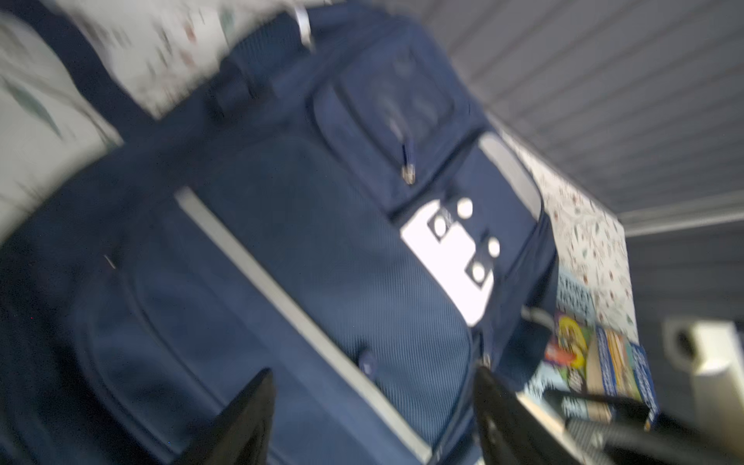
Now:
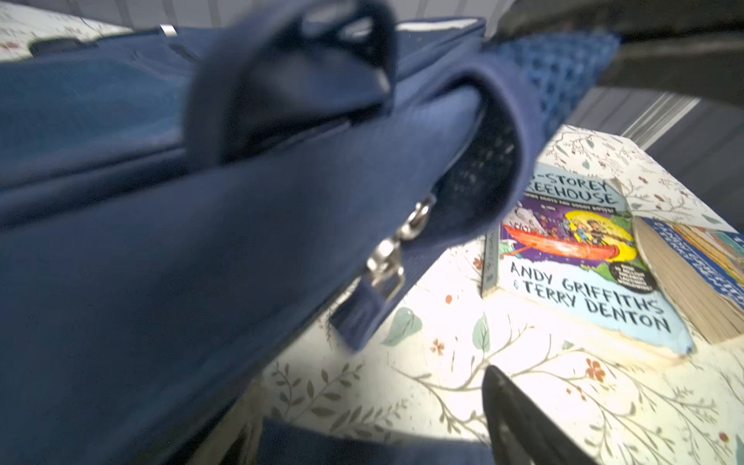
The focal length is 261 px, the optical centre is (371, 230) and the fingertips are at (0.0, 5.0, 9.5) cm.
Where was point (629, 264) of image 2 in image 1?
[578, 371]
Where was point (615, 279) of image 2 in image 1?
[566, 380]
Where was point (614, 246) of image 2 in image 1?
[575, 354]
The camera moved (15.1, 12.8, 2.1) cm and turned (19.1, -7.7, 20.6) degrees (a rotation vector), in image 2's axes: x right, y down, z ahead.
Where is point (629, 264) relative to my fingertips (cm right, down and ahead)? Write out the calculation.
Match in image 1: (578, 371)
Lens distortion: small, but non-square pixels can throw off triangulation
Depth ≈ 22.2 cm
Right of the camera ≈ 22.1 cm
Down from the camera ≈ 2.7 cm
Offset = (right, down, depth) - fingertips = (22.1, 2.7, 22.2) - (0.0, 5.0, 9.5) = (22.1, -2.3, 12.7) cm
Is that point where the fingertips would close? no
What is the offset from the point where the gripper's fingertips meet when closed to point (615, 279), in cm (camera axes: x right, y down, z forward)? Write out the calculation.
Match in image 1: (566, 380)
Lens distortion: small, but non-square pixels can throw off triangulation
Depth ≈ 21.1 cm
Right of the camera ≈ 19.9 cm
Down from the camera ≈ 3.7 cm
Offset = (right, down, depth) - fingertips = (19.9, 3.7, 21.1) - (0.0, 5.0, 9.5) = (19.9, -1.3, 11.6) cm
Is that point where the fingertips would close? no
